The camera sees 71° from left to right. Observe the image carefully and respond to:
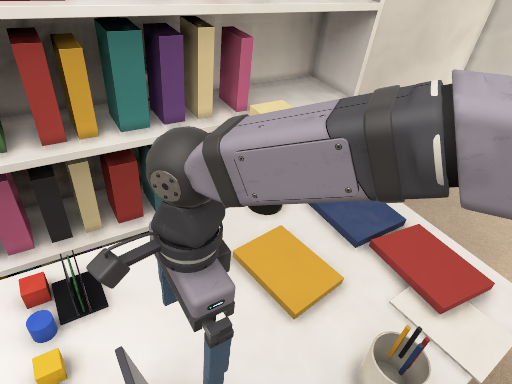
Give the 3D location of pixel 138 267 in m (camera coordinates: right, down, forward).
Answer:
(-0.300, 0.192, 0.906)

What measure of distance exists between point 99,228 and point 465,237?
2.112m

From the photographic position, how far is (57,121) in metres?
1.065

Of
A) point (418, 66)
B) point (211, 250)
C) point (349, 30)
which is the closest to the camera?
point (211, 250)

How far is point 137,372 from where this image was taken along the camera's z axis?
1.911 feet

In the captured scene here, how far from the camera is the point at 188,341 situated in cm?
76.5

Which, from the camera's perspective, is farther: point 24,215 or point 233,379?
point 24,215

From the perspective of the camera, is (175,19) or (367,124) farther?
(175,19)

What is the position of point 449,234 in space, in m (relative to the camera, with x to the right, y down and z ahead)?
(1.221, 0.268, 2.242)

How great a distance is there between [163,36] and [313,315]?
911 mm

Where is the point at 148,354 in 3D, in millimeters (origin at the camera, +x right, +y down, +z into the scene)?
(-222, 336, 734)

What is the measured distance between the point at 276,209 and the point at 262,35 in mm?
849

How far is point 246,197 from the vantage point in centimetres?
26.6

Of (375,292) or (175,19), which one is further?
(175,19)

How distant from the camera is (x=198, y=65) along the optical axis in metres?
1.204

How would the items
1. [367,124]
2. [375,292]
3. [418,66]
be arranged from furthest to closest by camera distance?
[418,66]
[375,292]
[367,124]

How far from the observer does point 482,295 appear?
0.948 m

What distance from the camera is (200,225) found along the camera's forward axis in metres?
0.321

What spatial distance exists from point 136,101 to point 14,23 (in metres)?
0.408

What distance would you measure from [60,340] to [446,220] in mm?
2322

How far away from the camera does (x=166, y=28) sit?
1.157 metres

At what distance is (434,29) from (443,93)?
2518mm

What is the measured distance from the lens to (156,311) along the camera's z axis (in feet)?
2.669
